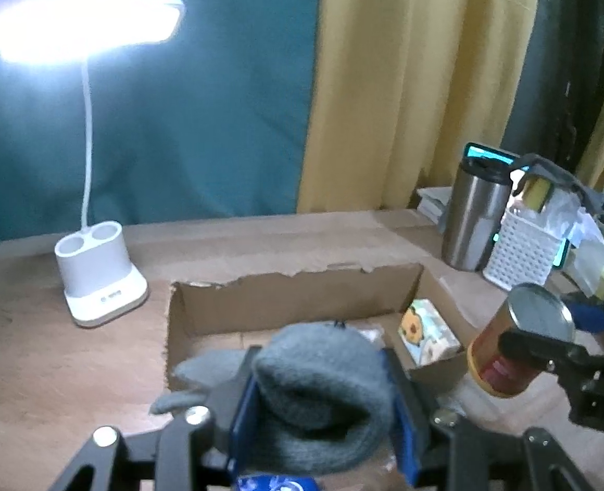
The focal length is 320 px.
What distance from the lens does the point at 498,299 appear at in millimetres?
391

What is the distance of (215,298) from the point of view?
28.3 centimetres

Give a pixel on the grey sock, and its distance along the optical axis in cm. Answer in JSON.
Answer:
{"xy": [316, 404], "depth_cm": 8.3}

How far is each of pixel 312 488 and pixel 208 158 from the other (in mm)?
450

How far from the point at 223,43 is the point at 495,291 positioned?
0.531 meters

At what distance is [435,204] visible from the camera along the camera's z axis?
1.929 ft

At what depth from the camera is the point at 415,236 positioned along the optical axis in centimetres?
53.7

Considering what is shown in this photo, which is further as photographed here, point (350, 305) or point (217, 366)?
point (350, 305)

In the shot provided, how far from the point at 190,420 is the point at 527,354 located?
0.163 m

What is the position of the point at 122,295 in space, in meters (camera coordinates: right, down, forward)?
(-0.211, 0.053, 0.326)

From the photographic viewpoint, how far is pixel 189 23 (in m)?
0.339

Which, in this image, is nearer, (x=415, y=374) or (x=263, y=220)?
(x=415, y=374)

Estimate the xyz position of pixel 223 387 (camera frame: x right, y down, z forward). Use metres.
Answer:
(-0.025, 0.043, 0.088)

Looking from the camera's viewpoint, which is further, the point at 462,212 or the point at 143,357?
the point at 462,212

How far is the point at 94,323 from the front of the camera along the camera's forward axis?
290mm

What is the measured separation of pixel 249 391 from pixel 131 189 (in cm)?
47.3

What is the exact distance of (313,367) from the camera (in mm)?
84

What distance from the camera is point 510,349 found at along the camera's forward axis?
14.4cm

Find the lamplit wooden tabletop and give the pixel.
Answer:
(35, 383)
